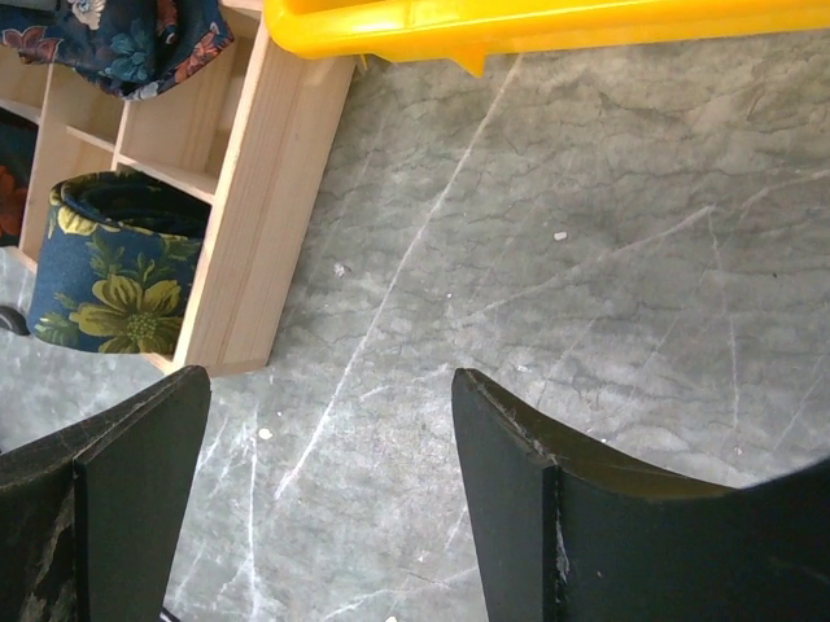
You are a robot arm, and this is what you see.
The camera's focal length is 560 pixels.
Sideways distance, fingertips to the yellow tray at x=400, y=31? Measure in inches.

Right by 0.8 in.

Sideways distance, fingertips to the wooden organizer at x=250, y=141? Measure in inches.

Left by 1.4 in.

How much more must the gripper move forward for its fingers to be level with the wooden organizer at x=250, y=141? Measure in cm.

About 11.4 cm.

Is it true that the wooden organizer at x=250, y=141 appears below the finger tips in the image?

No.

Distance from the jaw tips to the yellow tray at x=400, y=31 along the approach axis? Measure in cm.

About 8.7 cm.

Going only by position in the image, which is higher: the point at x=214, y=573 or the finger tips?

The finger tips.

